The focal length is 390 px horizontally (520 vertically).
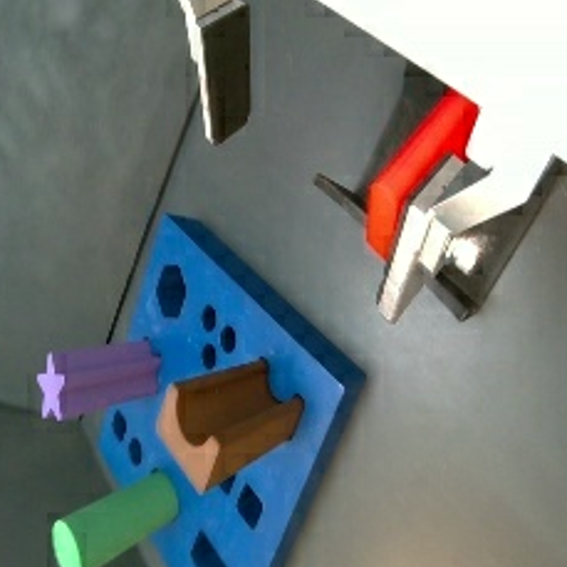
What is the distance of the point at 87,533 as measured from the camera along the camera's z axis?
12.06 inches

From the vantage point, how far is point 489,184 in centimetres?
9.1

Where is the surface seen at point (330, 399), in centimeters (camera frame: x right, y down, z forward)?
(3.6, 6.6, 29.5)

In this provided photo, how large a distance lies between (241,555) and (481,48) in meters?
0.35

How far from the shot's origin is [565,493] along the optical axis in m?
0.26

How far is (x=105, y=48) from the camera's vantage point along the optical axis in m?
0.40

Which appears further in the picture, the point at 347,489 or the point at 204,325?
the point at 204,325

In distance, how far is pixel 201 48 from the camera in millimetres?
143

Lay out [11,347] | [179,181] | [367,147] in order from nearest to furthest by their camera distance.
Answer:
[367,147] < [179,181] < [11,347]

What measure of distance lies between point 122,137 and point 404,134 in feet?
1.00

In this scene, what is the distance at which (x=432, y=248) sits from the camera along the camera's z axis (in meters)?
0.11

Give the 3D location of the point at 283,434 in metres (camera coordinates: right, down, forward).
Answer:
(0.000, 0.086, 0.295)

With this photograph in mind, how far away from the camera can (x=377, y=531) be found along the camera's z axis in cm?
32.5

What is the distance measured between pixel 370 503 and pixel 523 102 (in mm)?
312

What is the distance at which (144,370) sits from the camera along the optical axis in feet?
1.24

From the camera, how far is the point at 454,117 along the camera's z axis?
0.749 ft

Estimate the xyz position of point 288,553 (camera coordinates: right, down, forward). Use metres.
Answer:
(0.005, 0.188, 0.360)

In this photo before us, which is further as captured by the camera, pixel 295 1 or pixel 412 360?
pixel 295 1

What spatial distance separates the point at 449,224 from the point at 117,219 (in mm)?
437

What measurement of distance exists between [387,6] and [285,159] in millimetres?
303

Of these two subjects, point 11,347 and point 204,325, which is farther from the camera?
point 11,347

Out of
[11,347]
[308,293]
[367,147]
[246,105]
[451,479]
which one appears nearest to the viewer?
[246,105]

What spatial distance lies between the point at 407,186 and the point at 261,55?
0.778ft
